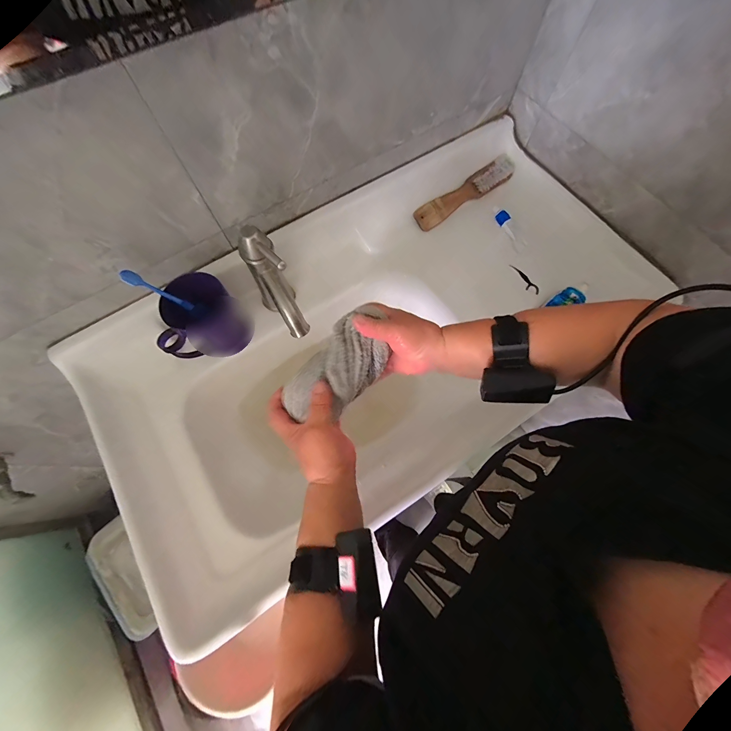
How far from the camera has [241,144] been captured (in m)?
0.383

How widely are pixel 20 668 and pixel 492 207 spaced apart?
1.632 meters

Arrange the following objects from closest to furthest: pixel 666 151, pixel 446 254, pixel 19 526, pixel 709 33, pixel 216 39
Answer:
1. pixel 216 39
2. pixel 709 33
3. pixel 666 151
4. pixel 446 254
5. pixel 19 526

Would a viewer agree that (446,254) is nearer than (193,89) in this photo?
No

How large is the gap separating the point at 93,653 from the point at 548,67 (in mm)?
1873

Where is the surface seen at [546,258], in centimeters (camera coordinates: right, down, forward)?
(32.3, -19.2, 56.2)

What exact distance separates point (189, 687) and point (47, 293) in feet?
3.008

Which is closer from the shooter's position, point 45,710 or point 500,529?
point 500,529

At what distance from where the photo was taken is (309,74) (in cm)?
36.1

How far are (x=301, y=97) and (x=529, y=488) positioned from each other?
48.3cm

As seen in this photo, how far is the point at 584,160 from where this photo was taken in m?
0.526

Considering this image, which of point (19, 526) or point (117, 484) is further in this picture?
point (19, 526)

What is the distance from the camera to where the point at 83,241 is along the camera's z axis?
368 mm

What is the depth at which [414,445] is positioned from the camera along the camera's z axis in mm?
520

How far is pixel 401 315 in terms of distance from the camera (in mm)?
386

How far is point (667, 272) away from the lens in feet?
1.690

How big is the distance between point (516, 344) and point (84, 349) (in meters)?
0.603

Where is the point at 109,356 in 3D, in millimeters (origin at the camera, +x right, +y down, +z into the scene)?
(-403, -15, 496)

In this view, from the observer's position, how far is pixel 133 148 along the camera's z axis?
33.0 cm

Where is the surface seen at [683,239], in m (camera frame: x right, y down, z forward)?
(0.484, -0.192, 0.478)

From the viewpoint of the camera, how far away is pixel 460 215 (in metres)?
0.612

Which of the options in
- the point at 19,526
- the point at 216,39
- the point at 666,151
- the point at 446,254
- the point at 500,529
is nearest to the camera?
the point at 500,529

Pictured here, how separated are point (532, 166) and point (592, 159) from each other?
101 millimetres
